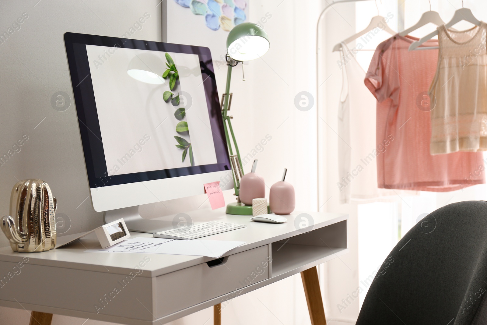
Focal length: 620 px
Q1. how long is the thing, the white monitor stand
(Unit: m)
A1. 0.17 m

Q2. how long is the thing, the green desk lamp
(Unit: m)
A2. 0.58 m

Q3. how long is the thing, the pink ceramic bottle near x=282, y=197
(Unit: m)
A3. 0.14 m

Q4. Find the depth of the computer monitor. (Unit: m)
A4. 1.63 m

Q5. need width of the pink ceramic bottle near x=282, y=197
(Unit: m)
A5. 0.08 m

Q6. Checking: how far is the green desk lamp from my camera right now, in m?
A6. 1.86 m

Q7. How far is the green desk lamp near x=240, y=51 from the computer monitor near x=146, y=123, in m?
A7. 0.41 m

